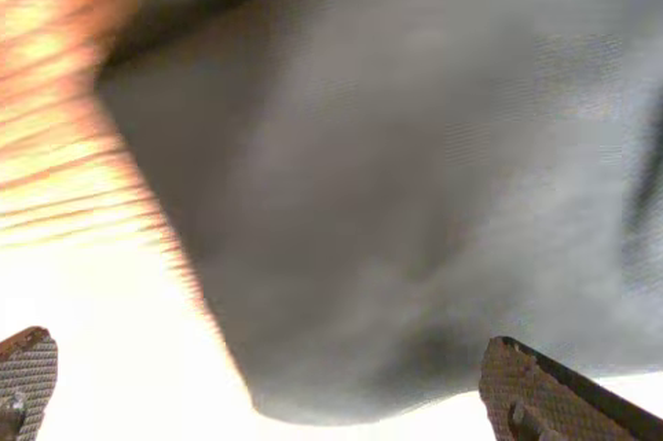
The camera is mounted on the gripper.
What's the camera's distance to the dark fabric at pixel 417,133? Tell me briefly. About 13.7 cm from the camera.
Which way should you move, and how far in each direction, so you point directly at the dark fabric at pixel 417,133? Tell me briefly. Shift 4.6 cm to the right and 2.9 cm up.
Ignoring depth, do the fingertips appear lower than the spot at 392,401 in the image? No.
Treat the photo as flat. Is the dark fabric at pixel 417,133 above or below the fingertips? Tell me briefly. The dark fabric at pixel 417,133 appears above the fingertips in the photo.
